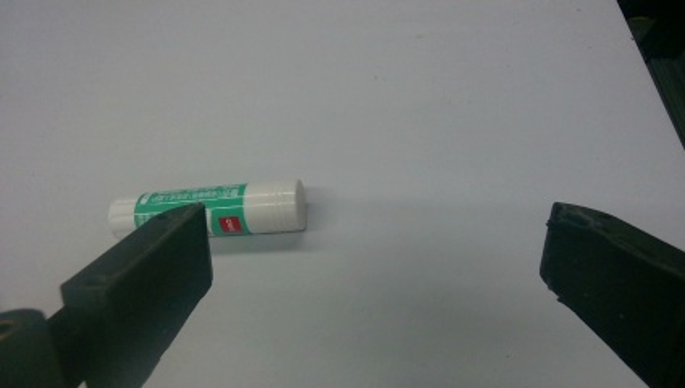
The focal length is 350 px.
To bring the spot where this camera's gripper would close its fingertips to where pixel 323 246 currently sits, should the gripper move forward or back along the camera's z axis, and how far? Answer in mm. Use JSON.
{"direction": "forward", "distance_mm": 62}

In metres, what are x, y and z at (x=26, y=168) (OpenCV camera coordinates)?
(-0.208, -0.016, 0.230)

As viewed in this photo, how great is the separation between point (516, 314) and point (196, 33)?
301 millimetres

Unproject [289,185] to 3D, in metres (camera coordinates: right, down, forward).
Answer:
(-0.024, -0.004, 0.167)

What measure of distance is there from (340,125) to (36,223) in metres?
0.189

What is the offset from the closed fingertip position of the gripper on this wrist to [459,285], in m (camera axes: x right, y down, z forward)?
(0.044, 0.035, 0.044)

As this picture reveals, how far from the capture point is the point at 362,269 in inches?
6.55

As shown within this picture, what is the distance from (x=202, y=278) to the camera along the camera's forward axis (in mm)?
85

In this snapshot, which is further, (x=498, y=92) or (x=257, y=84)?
(x=257, y=84)

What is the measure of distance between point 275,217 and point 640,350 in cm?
13.3

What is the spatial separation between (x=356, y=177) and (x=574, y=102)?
0.132 meters

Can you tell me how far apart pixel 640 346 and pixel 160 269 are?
94 mm

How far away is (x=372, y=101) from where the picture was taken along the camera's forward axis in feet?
0.726

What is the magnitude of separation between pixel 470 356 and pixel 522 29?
0.212 meters

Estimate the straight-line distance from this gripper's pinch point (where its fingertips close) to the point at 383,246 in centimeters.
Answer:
6.2

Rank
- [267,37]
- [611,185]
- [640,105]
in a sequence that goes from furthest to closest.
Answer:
[267,37] → [640,105] → [611,185]

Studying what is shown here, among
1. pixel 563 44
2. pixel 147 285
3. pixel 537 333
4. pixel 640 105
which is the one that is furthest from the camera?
pixel 563 44

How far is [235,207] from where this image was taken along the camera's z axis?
16.5 cm

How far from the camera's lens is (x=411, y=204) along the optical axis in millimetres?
180

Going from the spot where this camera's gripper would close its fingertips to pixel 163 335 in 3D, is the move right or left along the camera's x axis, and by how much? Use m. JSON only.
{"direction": "left", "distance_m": 0.045}

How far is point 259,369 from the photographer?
0.490 feet

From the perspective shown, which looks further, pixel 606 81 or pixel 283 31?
pixel 283 31

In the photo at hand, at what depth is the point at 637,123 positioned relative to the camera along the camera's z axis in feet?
0.613

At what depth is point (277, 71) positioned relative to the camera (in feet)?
0.814

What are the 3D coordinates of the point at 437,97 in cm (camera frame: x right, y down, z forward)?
(5.9, -5.9, 21.5)

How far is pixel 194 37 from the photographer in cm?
28.5

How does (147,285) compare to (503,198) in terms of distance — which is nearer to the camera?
(147,285)
